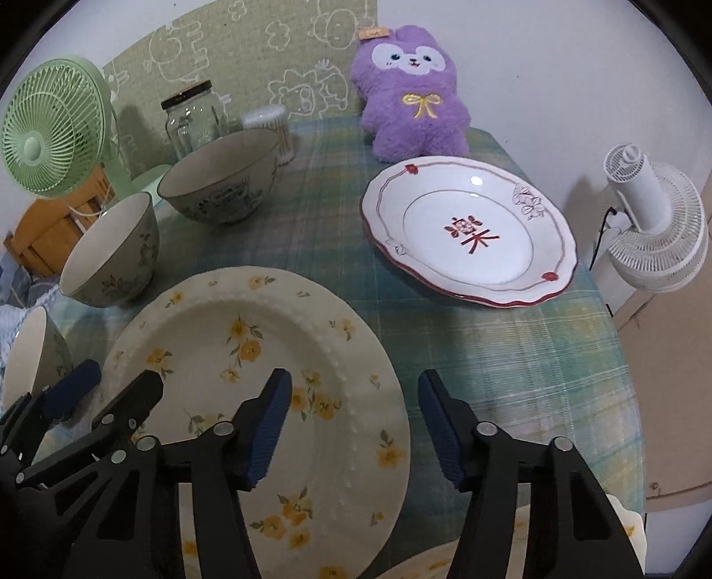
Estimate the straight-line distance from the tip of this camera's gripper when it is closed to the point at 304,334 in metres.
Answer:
0.04

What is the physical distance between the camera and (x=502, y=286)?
168 mm

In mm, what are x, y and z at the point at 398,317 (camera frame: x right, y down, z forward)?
(28, 8, 175)

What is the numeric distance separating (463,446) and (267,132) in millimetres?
285

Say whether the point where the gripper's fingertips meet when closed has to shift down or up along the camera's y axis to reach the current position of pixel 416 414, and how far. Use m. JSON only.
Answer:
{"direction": "down", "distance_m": 0.023}

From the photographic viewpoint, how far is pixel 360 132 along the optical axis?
343mm

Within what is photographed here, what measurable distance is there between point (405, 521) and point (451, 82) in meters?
0.41

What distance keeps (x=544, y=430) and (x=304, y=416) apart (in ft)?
0.46

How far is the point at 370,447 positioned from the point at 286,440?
0.177 ft

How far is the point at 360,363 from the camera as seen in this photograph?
127 mm

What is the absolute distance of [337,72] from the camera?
29.9 centimetres

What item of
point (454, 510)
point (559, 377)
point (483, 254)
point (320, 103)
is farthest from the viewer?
point (320, 103)

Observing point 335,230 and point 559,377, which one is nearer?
point 559,377

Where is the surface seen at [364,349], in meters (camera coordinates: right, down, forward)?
(0.005, 0.021, 0.130)

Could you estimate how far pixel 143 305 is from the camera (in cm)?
20.1

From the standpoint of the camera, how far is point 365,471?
0.10 m

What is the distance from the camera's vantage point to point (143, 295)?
208 mm

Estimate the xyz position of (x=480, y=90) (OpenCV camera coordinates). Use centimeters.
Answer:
(20.2, -34.2, 30.2)

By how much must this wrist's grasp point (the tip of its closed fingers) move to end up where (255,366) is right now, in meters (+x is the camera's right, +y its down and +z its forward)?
(-0.060, 0.000, 0.024)

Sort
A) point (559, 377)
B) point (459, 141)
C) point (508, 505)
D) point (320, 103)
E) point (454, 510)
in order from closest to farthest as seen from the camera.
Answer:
point (508, 505), point (454, 510), point (559, 377), point (459, 141), point (320, 103)

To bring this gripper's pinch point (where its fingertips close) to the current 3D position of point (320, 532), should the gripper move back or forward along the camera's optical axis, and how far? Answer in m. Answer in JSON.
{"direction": "back", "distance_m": 0.043}

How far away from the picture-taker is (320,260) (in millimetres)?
207

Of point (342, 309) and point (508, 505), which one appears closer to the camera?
point (508, 505)

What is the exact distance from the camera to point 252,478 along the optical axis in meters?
0.06

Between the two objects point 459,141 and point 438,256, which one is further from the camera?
point 459,141

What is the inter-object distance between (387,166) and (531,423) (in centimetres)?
28.4

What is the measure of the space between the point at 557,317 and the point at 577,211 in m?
0.56
